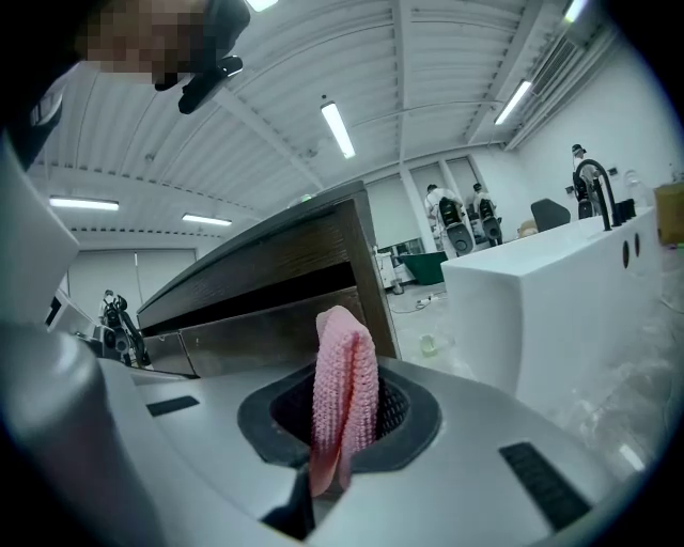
What is the depth value of the brown cabinet doors located at x=267, y=329, in m? Number only. Answer: 0.17
Checking: how far is the spot at pixel x=398, y=232 from my camera right now, in m? Number only. Answer: 3.60
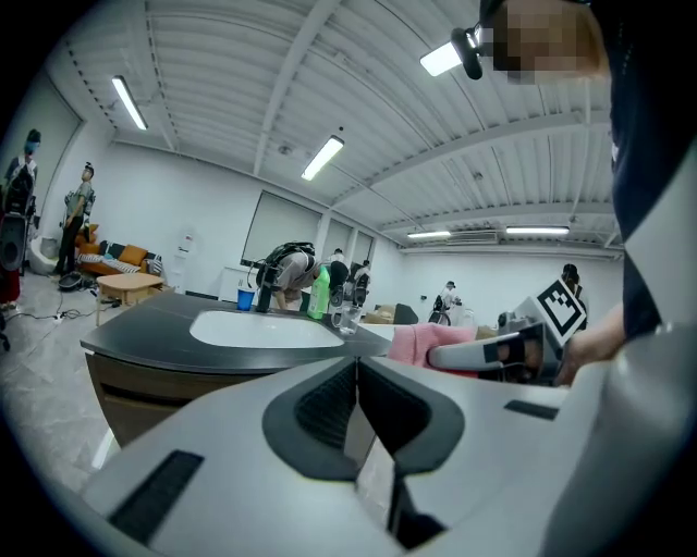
What is the depth value of the spot at pixel x=212, y=227, in m? Number only. Answer: 2.66
Checking: how far is the spot at pixel x=269, y=245 from my camera right now, in m? Number only. Answer: 3.51
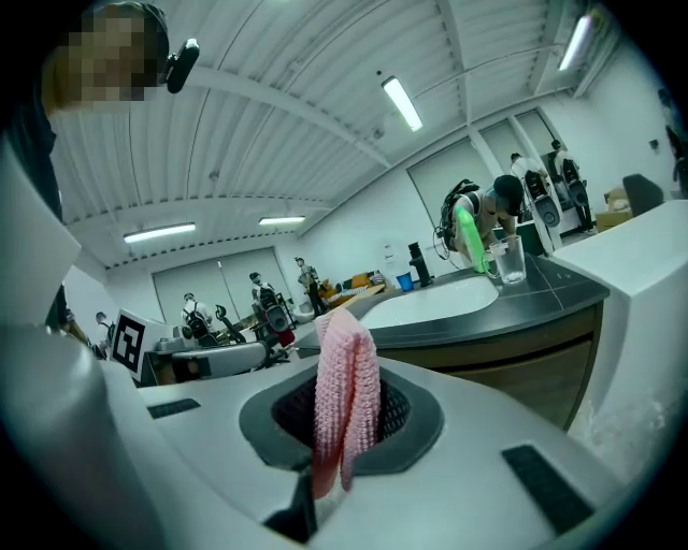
What is the depth value of the spot at pixel x=262, y=246, in m? Number only. Answer: 4.64
Checking: how far is the spot at pixel x=214, y=203 from my camera right now, in m? Number only. Answer: 2.19
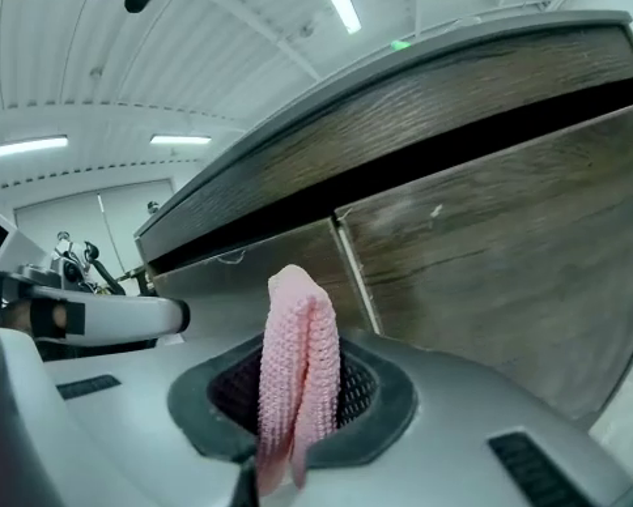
What is the depth value of the spot at pixel x=221, y=123, in m? Number only. Answer: 3.06
Checking: how far is the spot at pixel x=171, y=96 from my camera right now, in m? Number only. Answer: 1.84
